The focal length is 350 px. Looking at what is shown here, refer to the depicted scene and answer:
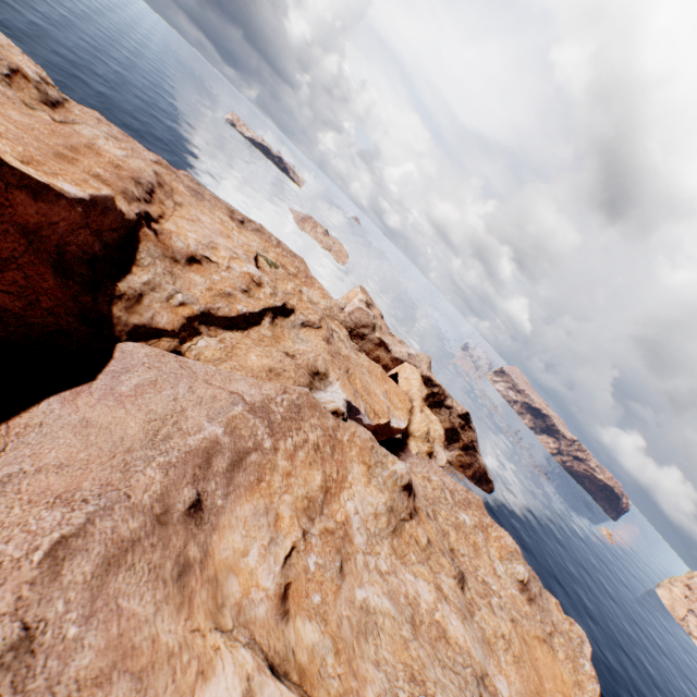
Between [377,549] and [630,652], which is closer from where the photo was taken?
[377,549]

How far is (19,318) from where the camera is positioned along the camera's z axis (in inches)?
688

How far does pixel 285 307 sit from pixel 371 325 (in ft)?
90.0

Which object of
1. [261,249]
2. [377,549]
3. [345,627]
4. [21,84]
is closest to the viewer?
[345,627]

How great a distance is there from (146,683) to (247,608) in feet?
17.0

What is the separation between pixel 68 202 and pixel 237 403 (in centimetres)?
1376

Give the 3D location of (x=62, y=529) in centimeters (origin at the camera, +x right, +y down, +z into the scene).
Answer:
(-988, 626, 1204)

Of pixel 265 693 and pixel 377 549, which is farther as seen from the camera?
pixel 377 549

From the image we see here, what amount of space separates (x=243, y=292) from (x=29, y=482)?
25.0 m

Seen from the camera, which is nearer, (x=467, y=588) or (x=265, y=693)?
(x=265, y=693)

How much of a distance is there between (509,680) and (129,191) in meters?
45.2

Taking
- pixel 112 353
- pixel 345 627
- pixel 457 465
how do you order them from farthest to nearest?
pixel 457 465, pixel 112 353, pixel 345 627

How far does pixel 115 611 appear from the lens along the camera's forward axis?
1139 centimetres

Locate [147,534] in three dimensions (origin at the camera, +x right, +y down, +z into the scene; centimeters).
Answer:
(-795, 734, 1378)

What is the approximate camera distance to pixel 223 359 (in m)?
29.2

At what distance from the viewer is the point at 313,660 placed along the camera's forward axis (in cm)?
1577

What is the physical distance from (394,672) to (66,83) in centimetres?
9730

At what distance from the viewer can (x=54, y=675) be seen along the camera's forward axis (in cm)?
956

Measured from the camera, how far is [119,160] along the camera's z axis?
31406 millimetres

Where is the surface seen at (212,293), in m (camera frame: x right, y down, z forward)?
(-12.40, -5.03, 31.88)

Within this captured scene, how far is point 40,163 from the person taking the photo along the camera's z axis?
18.3 meters

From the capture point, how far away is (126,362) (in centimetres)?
2175

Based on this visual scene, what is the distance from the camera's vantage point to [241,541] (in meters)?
17.0
